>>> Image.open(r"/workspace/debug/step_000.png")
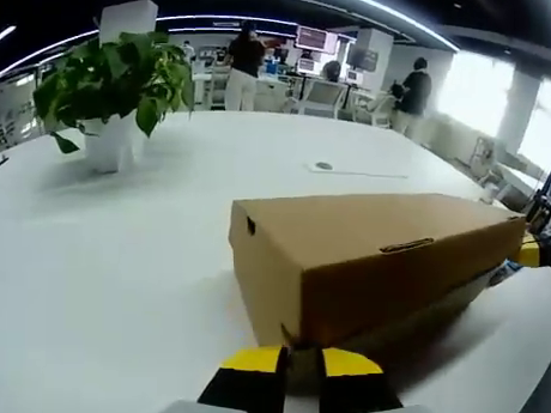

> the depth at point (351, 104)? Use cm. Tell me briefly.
Close to 326.5 centimetres.
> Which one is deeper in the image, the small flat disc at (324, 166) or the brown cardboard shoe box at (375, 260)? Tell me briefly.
I think the small flat disc.
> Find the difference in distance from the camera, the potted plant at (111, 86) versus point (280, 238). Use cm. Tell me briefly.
The potted plant at (111, 86) is 20.4 centimetres farther back.
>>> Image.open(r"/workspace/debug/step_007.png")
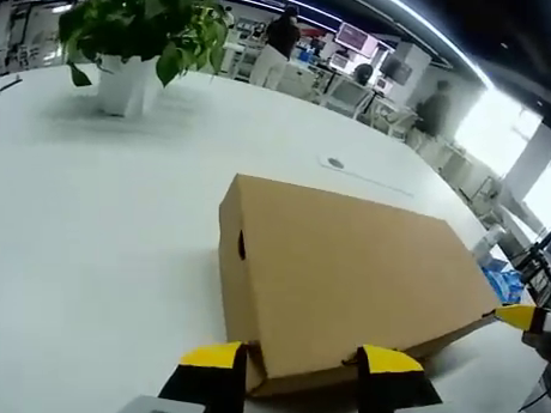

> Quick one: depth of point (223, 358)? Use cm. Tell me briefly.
Somewhere near 8.6 centimetres.
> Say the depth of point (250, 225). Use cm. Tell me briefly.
15.5 centimetres, roughly.
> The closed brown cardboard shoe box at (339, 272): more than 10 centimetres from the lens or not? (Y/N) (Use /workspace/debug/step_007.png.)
Y.
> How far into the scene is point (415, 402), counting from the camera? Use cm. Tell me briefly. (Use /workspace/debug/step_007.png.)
Depth: 5.1 centimetres.
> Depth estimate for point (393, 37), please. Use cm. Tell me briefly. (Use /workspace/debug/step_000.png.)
About 442.6 centimetres.
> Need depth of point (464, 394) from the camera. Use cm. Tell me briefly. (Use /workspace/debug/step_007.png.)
Somewhere near 17.6 centimetres.
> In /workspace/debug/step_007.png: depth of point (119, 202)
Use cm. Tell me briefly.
Depth: 25.8 centimetres.
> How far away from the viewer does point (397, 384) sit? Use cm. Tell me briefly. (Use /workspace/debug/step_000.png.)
It's roughly 17.1 centimetres from the lens.
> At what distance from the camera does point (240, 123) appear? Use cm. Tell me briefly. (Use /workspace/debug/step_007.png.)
I'd estimate 55.1 centimetres.
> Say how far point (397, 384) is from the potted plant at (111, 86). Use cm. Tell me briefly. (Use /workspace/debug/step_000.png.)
About 56.6 centimetres apart.
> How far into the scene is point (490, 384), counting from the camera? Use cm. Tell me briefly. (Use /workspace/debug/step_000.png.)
I'd say 14.8 centimetres.
